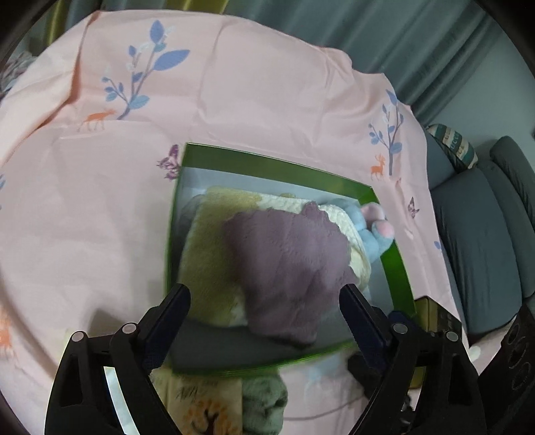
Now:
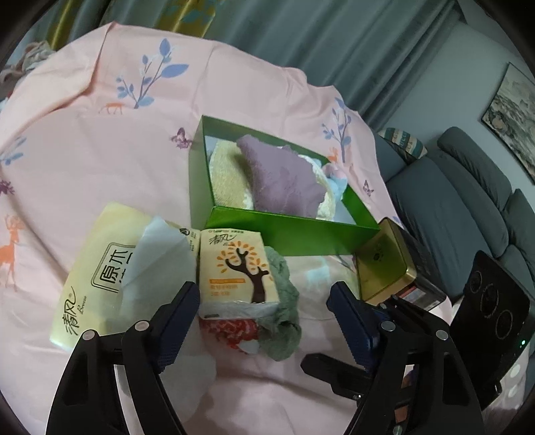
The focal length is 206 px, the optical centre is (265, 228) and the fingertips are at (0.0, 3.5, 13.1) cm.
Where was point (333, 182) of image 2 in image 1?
[373, 240]
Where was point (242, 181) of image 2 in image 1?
[233, 276]
